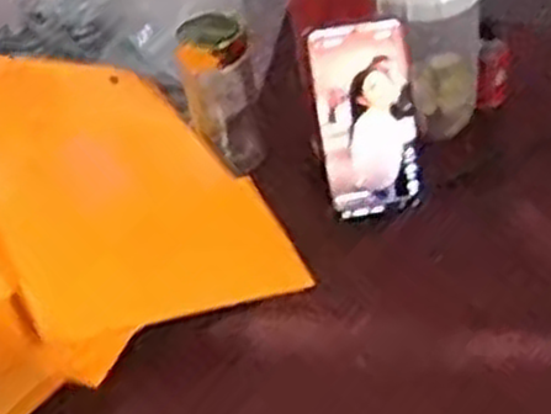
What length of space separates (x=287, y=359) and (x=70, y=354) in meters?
0.144

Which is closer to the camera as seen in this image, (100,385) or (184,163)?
(100,385)

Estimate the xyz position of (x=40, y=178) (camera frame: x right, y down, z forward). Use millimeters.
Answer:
(-162, -21, 692)

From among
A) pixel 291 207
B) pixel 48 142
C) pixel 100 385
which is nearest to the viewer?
pixel 100 385

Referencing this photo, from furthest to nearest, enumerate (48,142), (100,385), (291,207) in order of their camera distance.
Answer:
(291,207) > (48,142) > (100,385)

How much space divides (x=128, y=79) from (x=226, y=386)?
306mm

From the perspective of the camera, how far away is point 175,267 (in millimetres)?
697

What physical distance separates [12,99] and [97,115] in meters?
0.064

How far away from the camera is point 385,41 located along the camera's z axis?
28.46 inches

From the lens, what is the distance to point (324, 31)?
2.321ft

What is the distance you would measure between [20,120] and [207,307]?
19.9 centimetres

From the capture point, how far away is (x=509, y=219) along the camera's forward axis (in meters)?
0.752

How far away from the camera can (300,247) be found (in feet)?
2.618

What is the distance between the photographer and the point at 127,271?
2.235ft

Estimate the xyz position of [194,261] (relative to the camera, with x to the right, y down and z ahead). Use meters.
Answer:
(-0.057, 0.038, 0.703)

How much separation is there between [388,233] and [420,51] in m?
0.173

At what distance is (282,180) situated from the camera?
0.818 m

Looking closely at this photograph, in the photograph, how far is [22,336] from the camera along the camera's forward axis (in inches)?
25.38

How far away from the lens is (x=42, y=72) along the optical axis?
2.591 ft

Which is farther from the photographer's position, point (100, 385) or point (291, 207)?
point (291, 207)

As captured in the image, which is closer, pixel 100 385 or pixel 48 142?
pixel 100 385

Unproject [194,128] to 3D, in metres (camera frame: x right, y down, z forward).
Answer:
(-0.070, -0.068, 0.848)

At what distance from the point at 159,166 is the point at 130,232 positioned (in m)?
0.066
